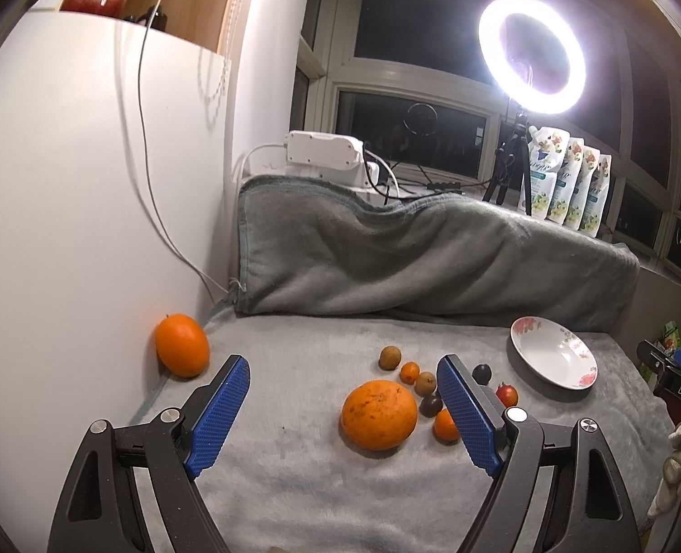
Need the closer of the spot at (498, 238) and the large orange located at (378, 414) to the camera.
large orange located at (378, 414)

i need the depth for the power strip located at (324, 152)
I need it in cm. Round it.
39

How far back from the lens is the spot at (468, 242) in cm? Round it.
38

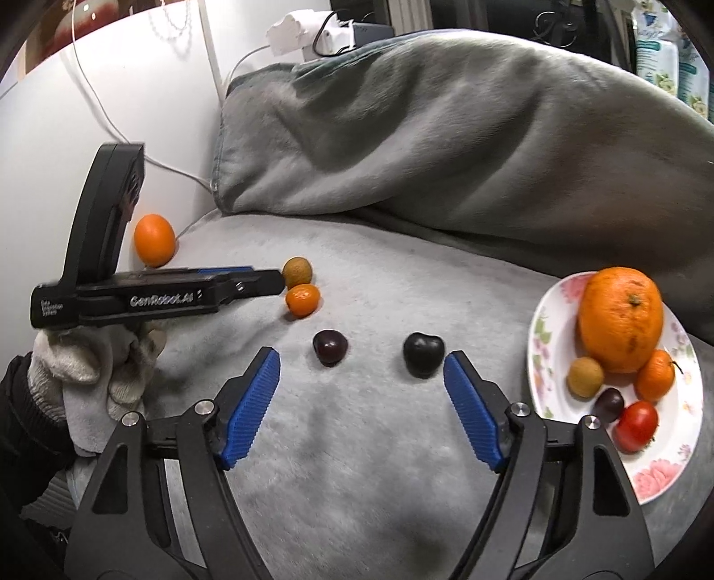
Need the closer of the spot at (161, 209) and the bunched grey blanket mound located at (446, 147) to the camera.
bunched grey blanket mound located at (446, 147)

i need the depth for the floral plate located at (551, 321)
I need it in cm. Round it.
15

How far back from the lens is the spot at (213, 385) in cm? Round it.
18

